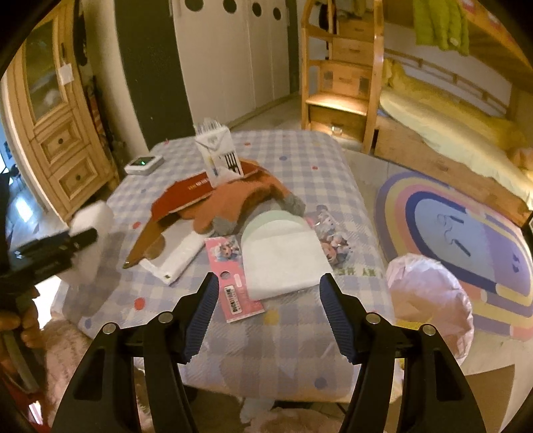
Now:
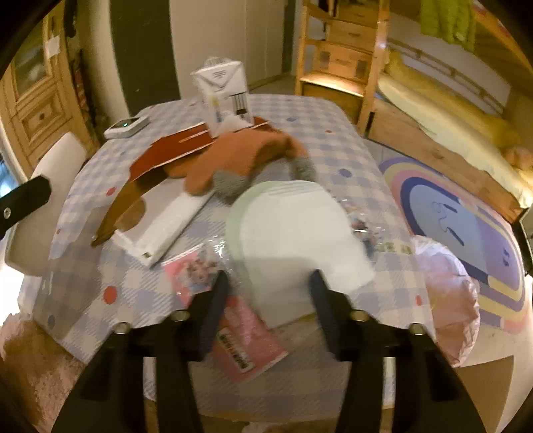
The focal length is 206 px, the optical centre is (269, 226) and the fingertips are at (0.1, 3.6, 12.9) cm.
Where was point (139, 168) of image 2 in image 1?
[158, 211]
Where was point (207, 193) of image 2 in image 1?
[209, 232]
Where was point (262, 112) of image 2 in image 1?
[260, 152]
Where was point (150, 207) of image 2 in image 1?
[168, 242]
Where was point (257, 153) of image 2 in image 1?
[244, 202]
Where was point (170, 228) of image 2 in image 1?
[183, 258]
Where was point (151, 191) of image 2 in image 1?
[168, 229]
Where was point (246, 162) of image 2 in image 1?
[235, 210]
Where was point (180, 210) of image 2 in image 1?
[191, 245]
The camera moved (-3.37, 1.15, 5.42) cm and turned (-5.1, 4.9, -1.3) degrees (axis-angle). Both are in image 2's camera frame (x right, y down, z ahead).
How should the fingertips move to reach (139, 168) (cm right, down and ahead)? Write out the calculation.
In image 1: (158, 211)
Lens distortion: too large to triangulate
Depth by eye ≈ 15.8 cm
Right of the camera ≈ -12.1 cm
Down from the camera ≈ -5.4 cm
From the fingertips = (right, down, depth) - fingertips = (-12.1, -5.4, 15.8) - (0.1, 3.6, 12.9) = (-12.2, -9.0, 2.9) cm
Between the fingers? no
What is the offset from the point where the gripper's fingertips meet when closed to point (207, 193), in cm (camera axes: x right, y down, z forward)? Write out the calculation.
In image 1: (209, 232)
Lens distortion: small
Corrected for the turn = (209, 232) rotated by (5.1, -4.9, 1.3) degrees = (189, 212)
Shift in y = 212 - 193 = 19 px
Pixels from centre = 212 - 226 = -14 px
Depth = (focal length × move down - pixels from centre × move ahead) / shift = (206 × 1.15 - (-14) × 5.42) / 19 = (236.9 - (-75.88)) / 19 = 312.78 / 19 = 16.5 cm
Right of the camera = (x - centre x) × depth / focal length = (207 - 269) × 16.5 / 206 = -5.0 cm
Down from the camera = (y - centre y) × depth / focal length = (193 - 226) × 16.5 / 206 = -2.6 cm
From the fingertips = (right, down, depth) - fingertips = (-5.0, -2.6, 16.5) - (0.1, 3.6, 12.9) = (-5.1, -6.2, 3.6) cm
Between the fingers? no
